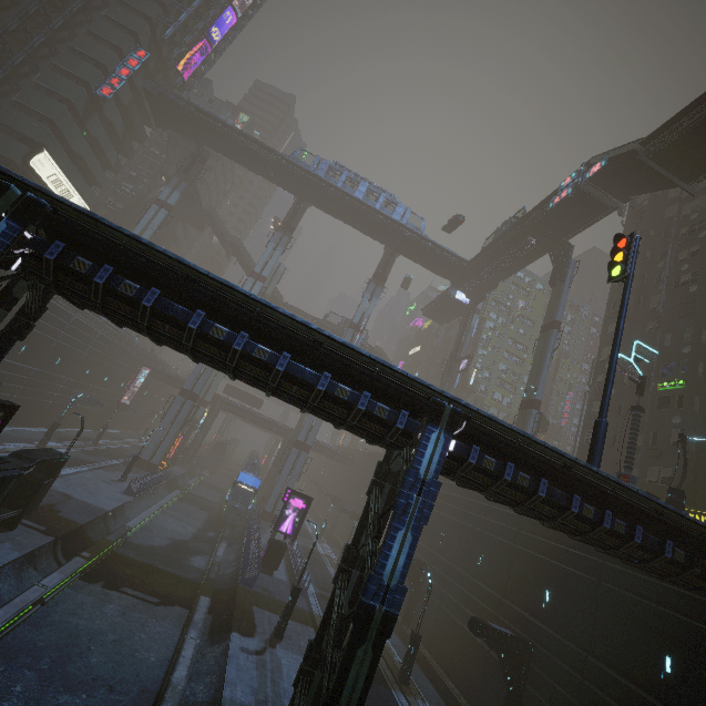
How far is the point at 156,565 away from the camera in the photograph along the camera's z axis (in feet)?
74.9

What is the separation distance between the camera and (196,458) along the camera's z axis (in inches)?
2486

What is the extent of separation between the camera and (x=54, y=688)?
38.4 feet

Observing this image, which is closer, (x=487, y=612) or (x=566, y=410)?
(x=487, y=612)

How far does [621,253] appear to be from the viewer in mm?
14721

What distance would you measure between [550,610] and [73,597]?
23.6 m

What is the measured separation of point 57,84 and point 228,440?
202ft

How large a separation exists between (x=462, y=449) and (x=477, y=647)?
61.6ft

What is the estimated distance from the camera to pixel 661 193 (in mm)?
40734

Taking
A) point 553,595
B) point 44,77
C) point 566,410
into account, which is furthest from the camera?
point 566,410

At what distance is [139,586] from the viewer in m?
19.6

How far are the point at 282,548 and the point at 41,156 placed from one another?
44990 mm

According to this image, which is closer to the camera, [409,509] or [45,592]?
[409,509]

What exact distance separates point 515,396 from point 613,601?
5596 cm

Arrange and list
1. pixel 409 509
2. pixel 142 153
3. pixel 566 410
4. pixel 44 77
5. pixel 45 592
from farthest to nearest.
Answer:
pixel 566 410, pixel 142 153, pixel 44 77, pixel 45 592, pixel 409 509

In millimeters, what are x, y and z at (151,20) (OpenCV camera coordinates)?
(-24114, -39739, 42332)

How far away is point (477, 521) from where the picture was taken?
27.0 m

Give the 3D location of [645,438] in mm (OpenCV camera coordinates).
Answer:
(23426, 6827, 28390)

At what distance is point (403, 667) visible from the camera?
64.6 feet

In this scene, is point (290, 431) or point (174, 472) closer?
point (174, 472)

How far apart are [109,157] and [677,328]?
65619mm

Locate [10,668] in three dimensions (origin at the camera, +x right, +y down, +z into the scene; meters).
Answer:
(-11.27, 10.39, 11.71)

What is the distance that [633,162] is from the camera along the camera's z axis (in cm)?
2766
